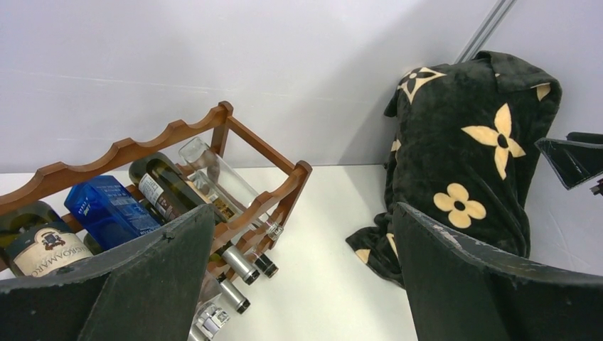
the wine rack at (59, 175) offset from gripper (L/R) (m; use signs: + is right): -0.308
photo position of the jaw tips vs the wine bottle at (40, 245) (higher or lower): higher
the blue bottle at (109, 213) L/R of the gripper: left
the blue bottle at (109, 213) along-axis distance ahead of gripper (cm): 14.8
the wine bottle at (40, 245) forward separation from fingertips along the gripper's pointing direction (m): 0.087
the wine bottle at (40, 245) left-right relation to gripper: left
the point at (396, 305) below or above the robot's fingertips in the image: below
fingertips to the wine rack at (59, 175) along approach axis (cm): 16.0
